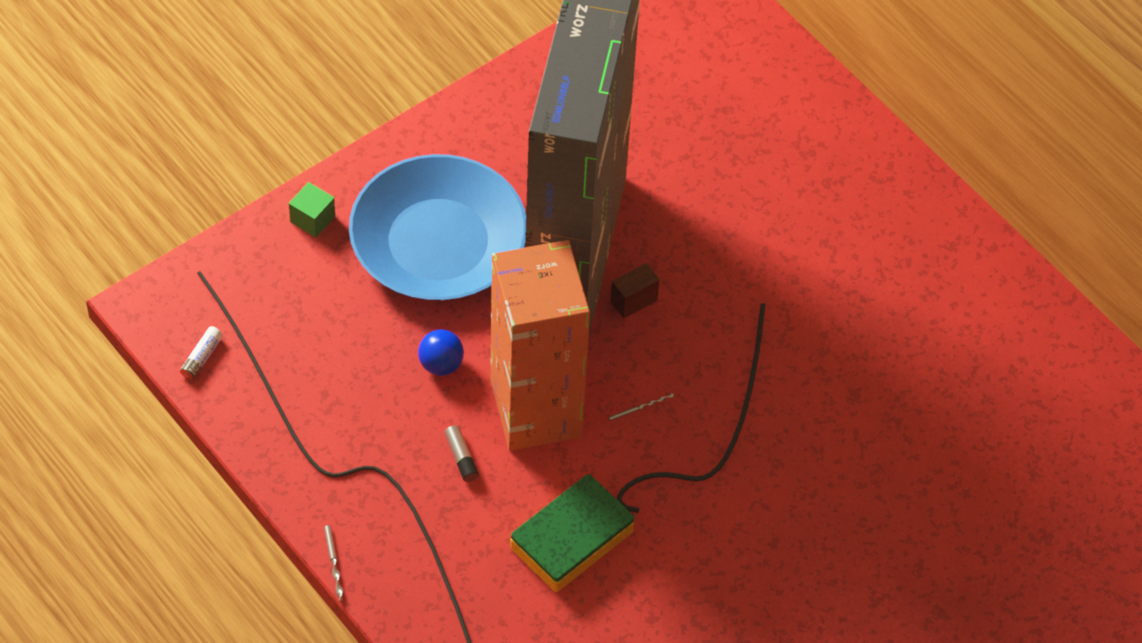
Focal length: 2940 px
Of the battery at pixel x=201, y=353 and the point at x=202, y=601, the camera is closer to the battery at pixel x=201, y=353.
The range from the camera to the plate at pixel x=435, y=225 is 2.64 metres.
From the plate at pixel x=435, y=225 to the point at x=919, y=520 it is 0.51 metres.
The image puts the point at x=560, y=565 at a depth of 2.43 metres.
Of the block at pixel x=312, y=209 and the point at x=208, y=82, nearest the camera position is the block at pixel x=312, y=209.
The distance between the lens and the point at x=554, y=288 is 2.38 metres.
